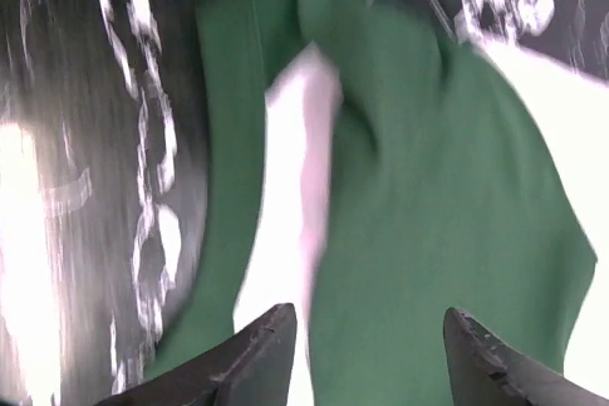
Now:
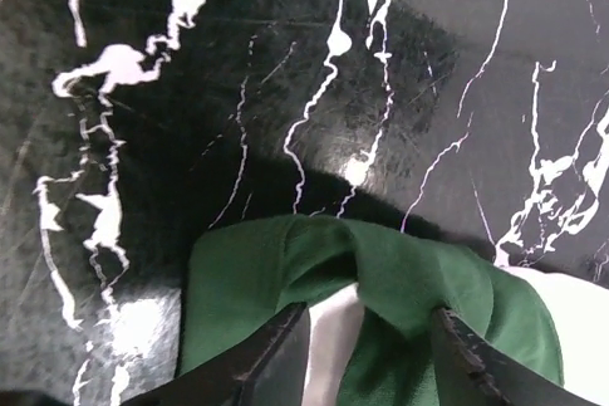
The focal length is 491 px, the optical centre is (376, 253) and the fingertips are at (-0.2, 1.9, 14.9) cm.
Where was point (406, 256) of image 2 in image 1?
[344, 14]
